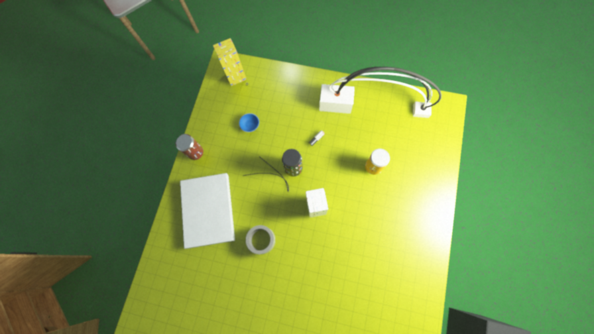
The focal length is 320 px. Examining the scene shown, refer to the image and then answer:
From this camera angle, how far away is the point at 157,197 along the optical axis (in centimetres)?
209.6

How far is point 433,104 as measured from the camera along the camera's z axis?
1.218 metres

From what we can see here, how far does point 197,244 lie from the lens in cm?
116.3

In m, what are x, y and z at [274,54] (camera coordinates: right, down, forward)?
(-0.161, -0.822, 2.354)

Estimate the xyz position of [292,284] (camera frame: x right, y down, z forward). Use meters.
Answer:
(-0.015, 0.414, 1.139)

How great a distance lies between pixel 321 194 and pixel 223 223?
0.378 meters

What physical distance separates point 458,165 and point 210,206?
94.7 centimetres

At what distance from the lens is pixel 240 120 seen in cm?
129.4

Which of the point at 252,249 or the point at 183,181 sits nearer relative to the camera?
the point at 252,249

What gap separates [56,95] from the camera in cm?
233.6

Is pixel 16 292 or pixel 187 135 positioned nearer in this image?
pixel 187 135

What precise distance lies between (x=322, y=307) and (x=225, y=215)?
0.472 meters

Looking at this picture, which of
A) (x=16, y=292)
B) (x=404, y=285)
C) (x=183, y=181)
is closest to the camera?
(x=404, y=285)

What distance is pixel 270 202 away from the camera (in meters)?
1.223

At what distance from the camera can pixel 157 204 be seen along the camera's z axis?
6.838 ft

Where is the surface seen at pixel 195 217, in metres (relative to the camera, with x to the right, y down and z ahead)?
(-0.371, 0.186, 1.189)

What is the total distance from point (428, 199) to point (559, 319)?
136.1cm

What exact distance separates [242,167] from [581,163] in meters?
2.146

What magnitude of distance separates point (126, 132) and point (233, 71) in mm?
1331

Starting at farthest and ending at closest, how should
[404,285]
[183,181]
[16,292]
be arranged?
[16,292]
[183,181]
[404,285]

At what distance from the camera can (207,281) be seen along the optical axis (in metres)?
1.154

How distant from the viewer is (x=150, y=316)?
3.709 ft

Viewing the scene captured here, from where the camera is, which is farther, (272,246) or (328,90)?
(328,90)
